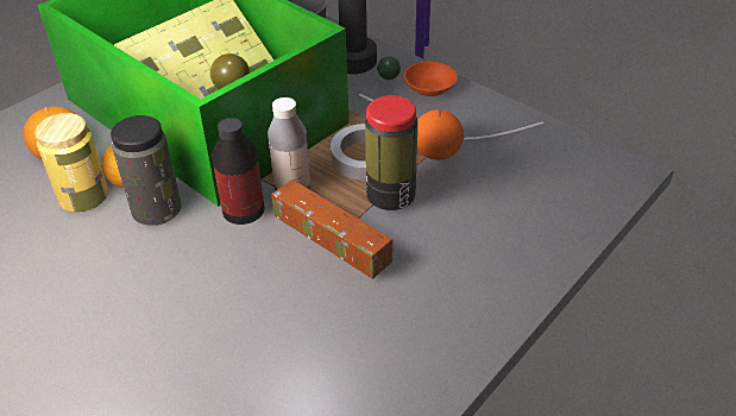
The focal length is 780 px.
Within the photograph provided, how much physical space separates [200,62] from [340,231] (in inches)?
14.77

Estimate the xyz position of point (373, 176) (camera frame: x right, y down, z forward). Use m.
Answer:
(0.008, -0.042, 1.047)

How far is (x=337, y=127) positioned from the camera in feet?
3.985

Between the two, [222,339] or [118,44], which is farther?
[118,44]

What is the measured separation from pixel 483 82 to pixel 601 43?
51.2cm

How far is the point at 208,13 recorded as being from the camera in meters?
1.206

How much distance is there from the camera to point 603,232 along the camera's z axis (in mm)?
1049

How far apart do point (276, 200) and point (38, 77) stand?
1864mm

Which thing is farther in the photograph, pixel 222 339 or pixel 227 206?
pixel 227 206

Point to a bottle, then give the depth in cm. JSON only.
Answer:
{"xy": [237, 174], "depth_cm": 101.1}

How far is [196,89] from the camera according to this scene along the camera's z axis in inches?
45.88

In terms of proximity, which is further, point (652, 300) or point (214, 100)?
point (652, 300)

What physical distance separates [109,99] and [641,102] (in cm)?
181.6

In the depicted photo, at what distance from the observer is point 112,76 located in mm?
1117

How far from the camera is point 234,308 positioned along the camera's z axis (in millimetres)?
966

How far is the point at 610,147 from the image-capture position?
118.2cm

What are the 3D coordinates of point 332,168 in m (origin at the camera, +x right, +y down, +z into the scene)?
(-0.052, -0.059, 1.153)

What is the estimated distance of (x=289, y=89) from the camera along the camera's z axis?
109.0cm

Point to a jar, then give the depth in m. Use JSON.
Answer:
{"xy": [71, 162], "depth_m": 1.032}

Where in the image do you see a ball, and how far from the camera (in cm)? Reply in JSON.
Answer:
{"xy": [389, 68], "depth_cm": 129.5}
